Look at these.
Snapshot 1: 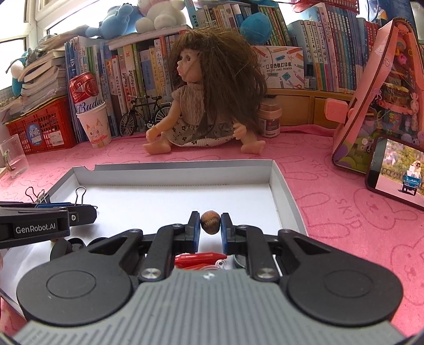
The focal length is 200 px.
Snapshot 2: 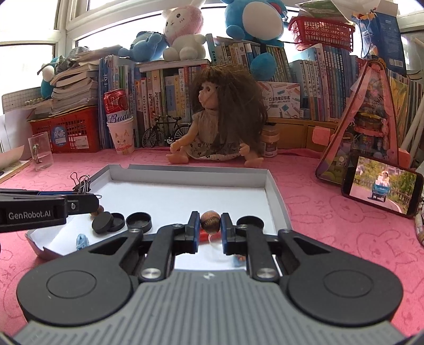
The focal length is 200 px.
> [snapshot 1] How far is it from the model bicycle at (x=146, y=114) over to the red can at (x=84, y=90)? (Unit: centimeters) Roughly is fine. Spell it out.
seventeen centimetres
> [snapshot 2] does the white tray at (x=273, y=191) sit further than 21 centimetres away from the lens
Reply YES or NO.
YES
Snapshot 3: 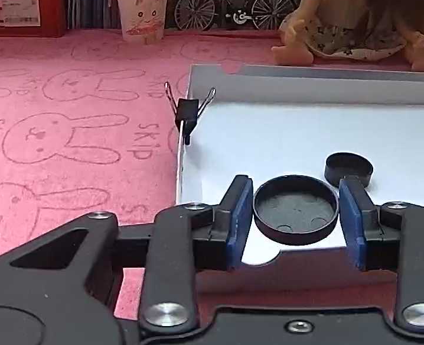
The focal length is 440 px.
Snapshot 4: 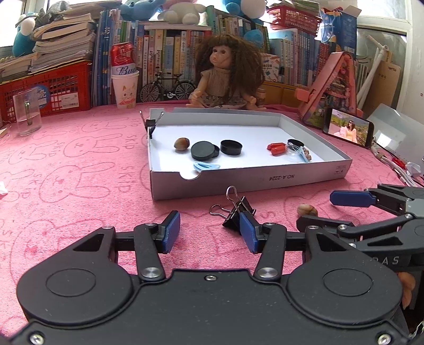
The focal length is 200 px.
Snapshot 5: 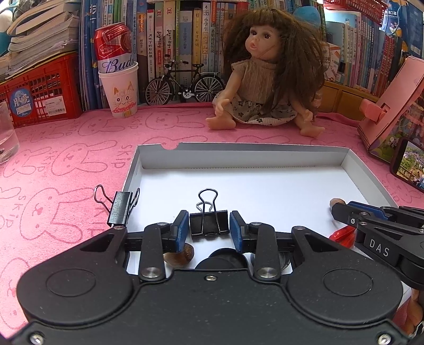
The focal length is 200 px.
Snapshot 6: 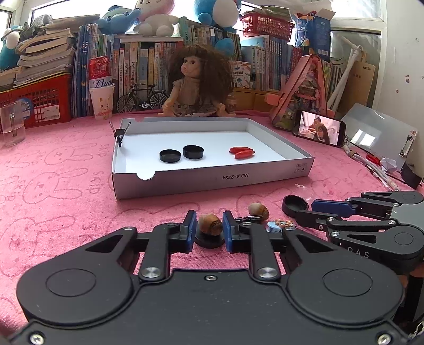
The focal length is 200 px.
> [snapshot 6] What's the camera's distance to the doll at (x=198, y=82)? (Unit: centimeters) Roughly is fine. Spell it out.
fifty-two centimetres
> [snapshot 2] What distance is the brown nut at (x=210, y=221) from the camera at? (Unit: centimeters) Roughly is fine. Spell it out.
thirteen centimetres
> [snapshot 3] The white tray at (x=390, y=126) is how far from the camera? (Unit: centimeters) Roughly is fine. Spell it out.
thirty-seven centimetres
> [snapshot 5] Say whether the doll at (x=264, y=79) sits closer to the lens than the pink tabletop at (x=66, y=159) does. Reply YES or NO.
NO
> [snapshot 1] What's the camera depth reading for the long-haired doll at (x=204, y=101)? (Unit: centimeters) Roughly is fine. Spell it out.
thirty-three centimetres
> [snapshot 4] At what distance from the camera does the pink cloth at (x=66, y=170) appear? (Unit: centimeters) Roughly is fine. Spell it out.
twenty-two centimetres
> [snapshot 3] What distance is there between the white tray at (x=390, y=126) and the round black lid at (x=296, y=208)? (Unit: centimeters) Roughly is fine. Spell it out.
twenty-five centimetres
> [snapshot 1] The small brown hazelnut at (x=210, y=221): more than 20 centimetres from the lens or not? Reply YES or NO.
NO
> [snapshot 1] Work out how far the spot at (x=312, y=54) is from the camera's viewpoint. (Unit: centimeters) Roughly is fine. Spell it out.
thirty-five centimetres
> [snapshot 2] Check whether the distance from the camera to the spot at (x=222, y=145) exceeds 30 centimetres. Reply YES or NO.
YES
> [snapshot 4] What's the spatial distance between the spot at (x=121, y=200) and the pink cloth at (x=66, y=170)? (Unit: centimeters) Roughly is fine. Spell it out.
eleven centimetres
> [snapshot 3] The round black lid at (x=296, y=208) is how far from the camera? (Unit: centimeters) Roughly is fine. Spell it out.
sixteen centimetres
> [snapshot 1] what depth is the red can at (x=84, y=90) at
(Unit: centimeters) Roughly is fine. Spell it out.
thirty-five centimetres
